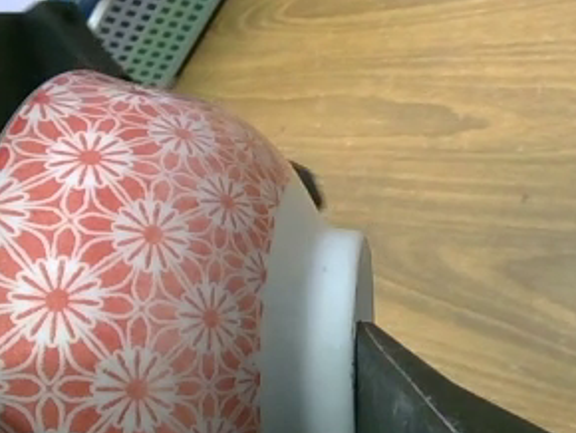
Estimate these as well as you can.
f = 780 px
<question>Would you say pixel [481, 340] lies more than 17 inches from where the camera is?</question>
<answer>no</answer>
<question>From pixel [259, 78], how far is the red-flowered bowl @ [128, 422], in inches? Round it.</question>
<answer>19</answer>
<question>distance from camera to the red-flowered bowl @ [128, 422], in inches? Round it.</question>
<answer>4</answer>
